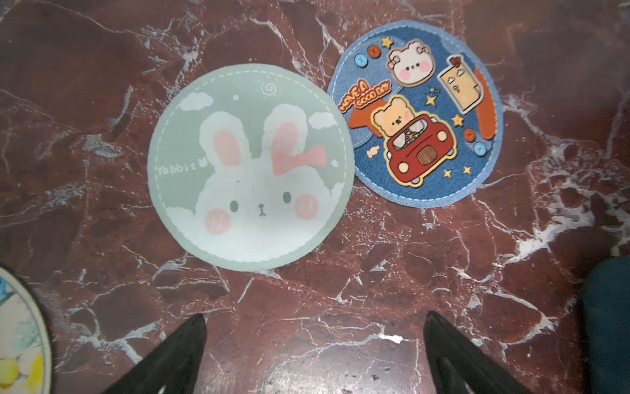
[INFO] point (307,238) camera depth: 19.3 cm
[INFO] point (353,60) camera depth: 22.1 cm
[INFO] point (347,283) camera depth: 19.3 cm
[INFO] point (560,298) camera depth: 20.9 cm
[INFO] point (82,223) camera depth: 18.0 cm
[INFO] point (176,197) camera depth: 18.7 cm
